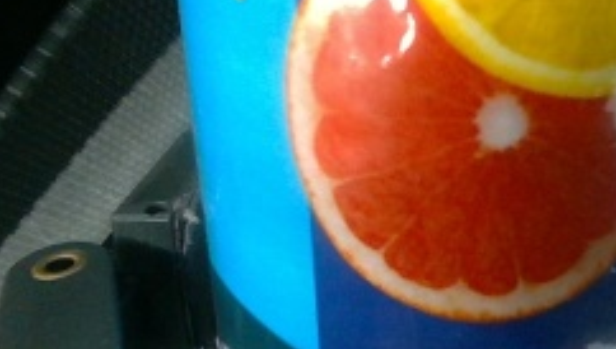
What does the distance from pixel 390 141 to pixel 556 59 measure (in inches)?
0.57

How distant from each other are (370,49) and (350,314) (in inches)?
1.00

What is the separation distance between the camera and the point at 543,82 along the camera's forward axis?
0.138 ft

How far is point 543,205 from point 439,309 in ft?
0.04

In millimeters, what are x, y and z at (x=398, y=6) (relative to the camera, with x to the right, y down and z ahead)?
(7, -13, 40)

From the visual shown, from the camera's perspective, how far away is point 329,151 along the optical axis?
0.155 feet

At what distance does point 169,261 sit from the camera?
74 mm

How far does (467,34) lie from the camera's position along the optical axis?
40 millimetres

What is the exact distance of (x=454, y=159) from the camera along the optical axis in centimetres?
4.5

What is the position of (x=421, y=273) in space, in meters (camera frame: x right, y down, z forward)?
(0.010, 0.009, 0.050)

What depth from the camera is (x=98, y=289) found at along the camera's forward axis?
0.07 meters

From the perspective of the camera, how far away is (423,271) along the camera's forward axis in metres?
0.05

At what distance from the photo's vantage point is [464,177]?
4.6 centimetres

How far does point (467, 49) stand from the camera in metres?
0.04

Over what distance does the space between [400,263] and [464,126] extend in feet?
0.04

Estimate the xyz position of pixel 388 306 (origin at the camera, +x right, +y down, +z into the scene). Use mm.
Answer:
(7, 12, 51)
